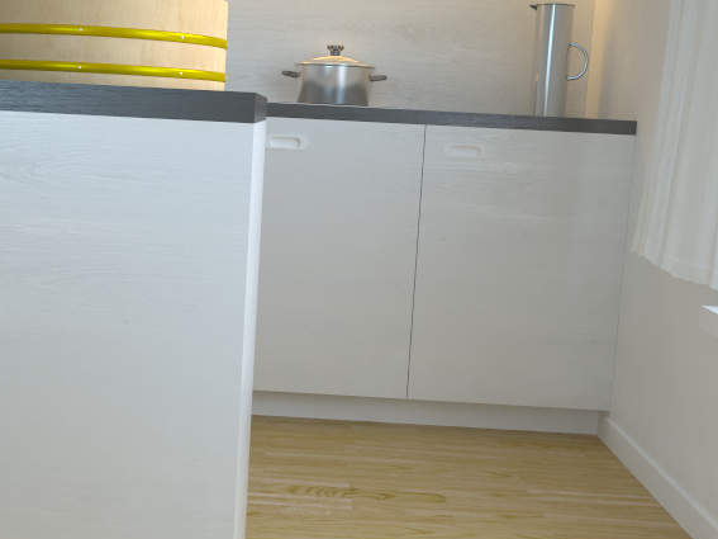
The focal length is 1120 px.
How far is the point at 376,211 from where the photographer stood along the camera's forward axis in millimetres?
3278

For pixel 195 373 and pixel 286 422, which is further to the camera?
pixel 286 422

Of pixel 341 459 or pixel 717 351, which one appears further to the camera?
pixel 341 459

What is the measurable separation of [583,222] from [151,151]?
2.09 m

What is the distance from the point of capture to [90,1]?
1.49 meters

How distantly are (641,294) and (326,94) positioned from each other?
1131 millimetres

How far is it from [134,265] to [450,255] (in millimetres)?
1930

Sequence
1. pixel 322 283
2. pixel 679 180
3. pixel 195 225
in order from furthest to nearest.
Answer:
pixel 322 283, pixel 679 180, pixel 195 225

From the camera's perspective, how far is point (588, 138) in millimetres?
3284

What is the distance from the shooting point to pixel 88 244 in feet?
4.77

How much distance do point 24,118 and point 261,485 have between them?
1566mm

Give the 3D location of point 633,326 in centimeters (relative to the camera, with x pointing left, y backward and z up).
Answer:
(-76, -322, -16)

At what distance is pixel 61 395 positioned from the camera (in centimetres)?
148

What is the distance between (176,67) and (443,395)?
6.51ft

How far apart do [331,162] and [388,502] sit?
1021mm

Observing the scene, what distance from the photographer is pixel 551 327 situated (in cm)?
336

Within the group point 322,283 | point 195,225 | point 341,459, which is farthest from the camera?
point 322,283

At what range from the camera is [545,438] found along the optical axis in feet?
11.2

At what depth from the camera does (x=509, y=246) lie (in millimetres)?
3315

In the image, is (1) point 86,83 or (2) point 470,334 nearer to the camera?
(1) point 86,83

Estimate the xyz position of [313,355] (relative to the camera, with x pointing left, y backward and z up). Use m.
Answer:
(0.14, -3.33, -0.26)

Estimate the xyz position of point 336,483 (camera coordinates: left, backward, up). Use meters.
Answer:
(0.06, -2.85, -0.54)

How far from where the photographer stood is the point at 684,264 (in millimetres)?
2453
